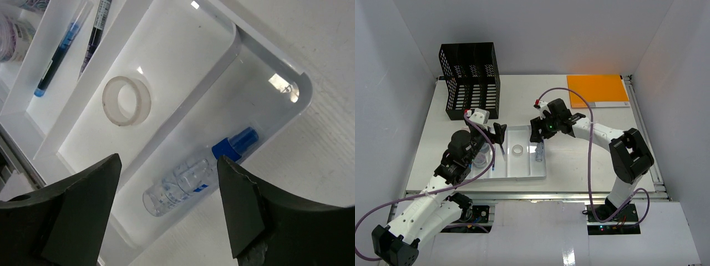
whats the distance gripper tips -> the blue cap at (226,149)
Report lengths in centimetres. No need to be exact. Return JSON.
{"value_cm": 6}
